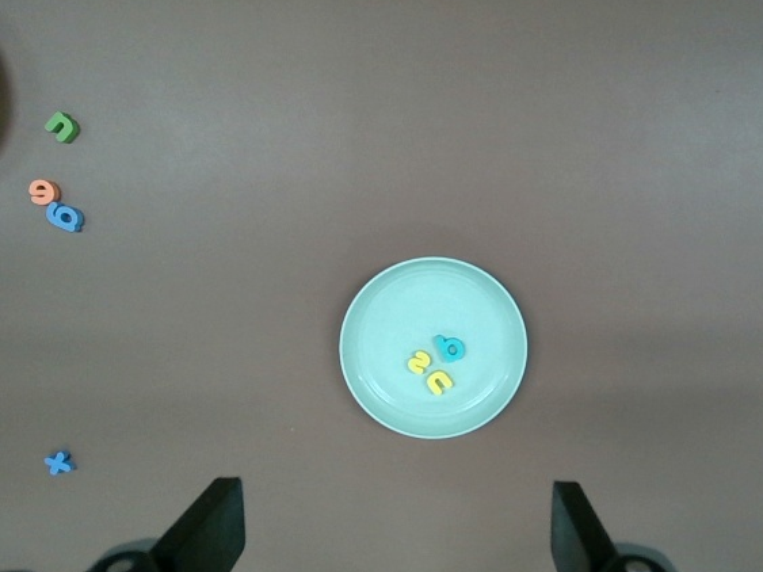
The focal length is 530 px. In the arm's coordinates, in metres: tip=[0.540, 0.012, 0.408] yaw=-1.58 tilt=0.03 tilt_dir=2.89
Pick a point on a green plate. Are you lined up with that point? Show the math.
Green plate: at (386, 313)
Spot straight below the gripper: (425, 303)
Error right in the image: about -0.043 m
Error up in the image: about -0.010 m
Image right, in the arm's axes = (cos(yaw), sin(yaw)) = (cos(-1.58), sin(-1.58)) = (-0.009, -1.000)
Image up, in the arm's axes = (-sin(yaw), cos(yaw)) = (1.000, -0.009)
Move = error right * image right + error up * image up = -0.043 * (-0.009, -1.000) + (-0.010) * (1.000, -0.009) = (-0.010, 0.043) m
Goal = tip + move = (0.540, 0.012) + (-0.010, 0.043) = (0.530, 0.055) m
Length of the move = sqrt((-0.010)^2 + 0.043^2) = 0.044 m
Lined up (within 0.02 m)? 0.044 >= 0.02, so no
